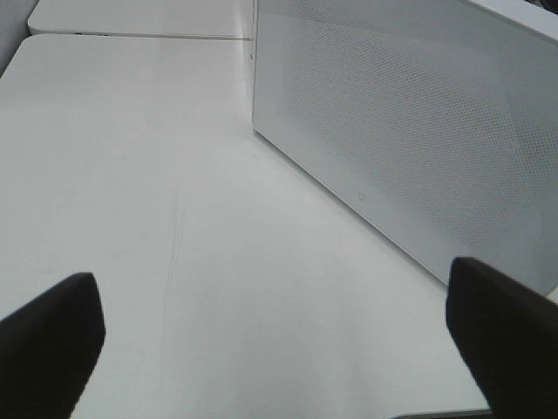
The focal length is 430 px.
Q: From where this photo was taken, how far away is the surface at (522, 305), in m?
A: about 0.091 m
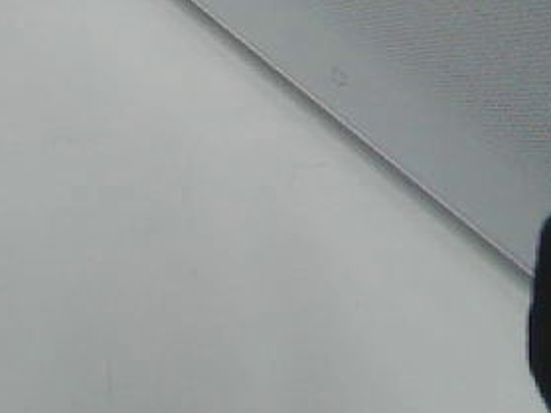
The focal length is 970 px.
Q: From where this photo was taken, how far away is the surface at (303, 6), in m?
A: about 0.440 m
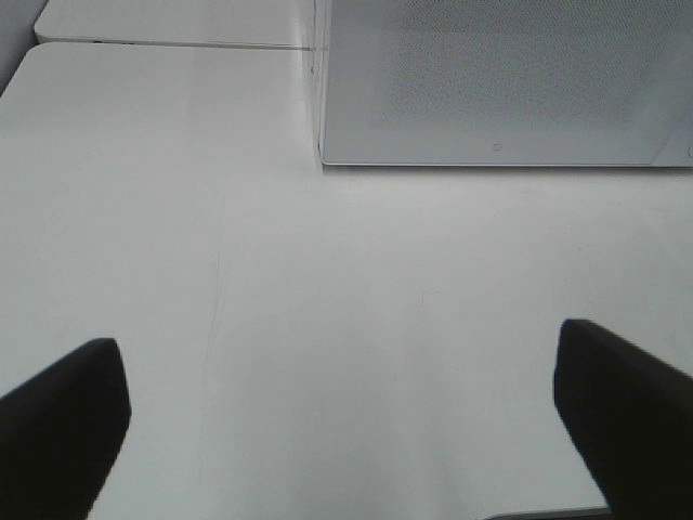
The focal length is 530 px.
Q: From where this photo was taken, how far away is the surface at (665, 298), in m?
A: about 0.469 m
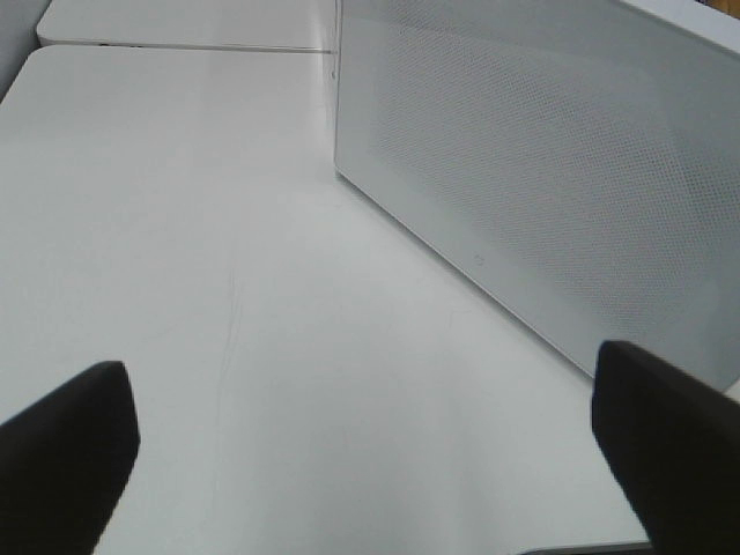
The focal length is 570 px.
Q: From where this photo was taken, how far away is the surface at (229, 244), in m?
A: about 0.490 m
